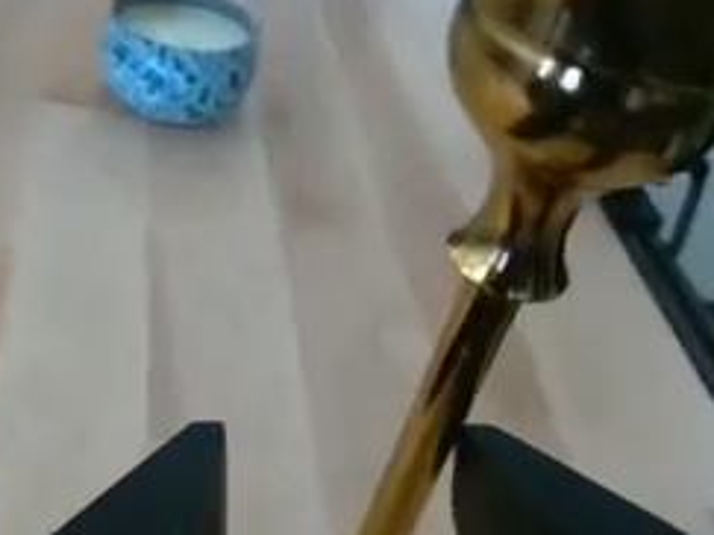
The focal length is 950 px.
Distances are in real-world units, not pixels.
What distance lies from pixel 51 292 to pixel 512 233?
23.6 centimetres

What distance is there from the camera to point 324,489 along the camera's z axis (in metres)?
0.262

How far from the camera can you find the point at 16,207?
0.320 m

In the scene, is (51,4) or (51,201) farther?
(51,4)

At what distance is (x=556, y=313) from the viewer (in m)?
0.354

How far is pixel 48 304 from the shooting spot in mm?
287

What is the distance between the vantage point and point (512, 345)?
332mm

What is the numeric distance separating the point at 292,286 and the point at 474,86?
0.254m

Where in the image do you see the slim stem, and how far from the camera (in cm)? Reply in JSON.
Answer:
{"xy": [442, 395], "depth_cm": 9.8}

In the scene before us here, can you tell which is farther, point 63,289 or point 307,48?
point 307,48

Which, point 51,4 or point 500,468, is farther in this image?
point 51,4

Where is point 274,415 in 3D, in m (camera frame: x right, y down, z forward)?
(-0.025, 0.044, 0.278)

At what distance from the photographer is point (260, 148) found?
38.9 cm

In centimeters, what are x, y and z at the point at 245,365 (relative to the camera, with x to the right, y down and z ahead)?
(-3.5, 3.0, 29.0)

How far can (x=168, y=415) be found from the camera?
267mm

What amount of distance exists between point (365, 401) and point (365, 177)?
125 mm

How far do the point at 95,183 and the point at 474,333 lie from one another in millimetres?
275

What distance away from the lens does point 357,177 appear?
0.390m
